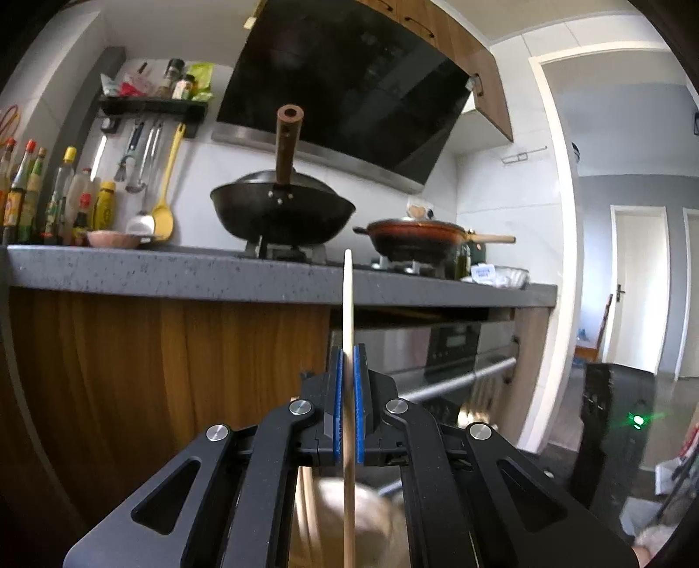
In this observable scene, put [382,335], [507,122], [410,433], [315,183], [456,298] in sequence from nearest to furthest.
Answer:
1. [410,433]
2. [382,335]
3. [456,298]
4. [315,183]
5. [507,122]

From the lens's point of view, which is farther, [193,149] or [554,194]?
[554,194]

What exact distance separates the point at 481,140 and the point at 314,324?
1323 millimetres

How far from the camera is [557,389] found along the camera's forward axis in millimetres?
835

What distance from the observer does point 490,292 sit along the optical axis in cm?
53.1

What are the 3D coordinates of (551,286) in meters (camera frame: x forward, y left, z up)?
(0.902, -0.848, 0.009)

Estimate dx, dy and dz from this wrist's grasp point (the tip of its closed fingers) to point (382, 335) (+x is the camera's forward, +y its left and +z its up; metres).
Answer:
(0.281, -0.052, -0.038)

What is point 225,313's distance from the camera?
284 millimetres

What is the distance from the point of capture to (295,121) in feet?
0.909

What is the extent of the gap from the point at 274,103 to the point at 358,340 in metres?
0.776

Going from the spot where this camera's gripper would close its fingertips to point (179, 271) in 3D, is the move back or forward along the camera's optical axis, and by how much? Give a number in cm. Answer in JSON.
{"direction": "forward", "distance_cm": 10.0}

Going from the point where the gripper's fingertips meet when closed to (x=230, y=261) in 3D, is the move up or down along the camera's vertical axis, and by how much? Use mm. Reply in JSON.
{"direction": "up", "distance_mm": 63}

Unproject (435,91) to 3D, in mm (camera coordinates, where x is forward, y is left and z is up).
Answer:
(825, -343, 788)

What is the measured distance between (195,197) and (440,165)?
3.933 feet

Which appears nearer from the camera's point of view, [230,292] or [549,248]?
[230,292]

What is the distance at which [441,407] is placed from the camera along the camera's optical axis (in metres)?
0.522

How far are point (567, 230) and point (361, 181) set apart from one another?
0.906m

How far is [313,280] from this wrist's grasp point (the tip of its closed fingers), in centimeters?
19.0

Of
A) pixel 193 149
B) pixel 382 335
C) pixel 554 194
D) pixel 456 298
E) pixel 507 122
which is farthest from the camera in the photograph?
pixel 507 122

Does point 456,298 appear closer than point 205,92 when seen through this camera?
Yes

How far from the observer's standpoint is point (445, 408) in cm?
53.0

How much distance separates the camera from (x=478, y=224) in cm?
125.5

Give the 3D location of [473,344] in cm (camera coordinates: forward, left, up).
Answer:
(56.4, -28.6, -13.0)

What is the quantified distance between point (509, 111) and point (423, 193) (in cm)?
71.3

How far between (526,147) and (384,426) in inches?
56.37

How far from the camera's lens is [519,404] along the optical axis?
83.8 centimetres

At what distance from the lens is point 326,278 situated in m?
0.319
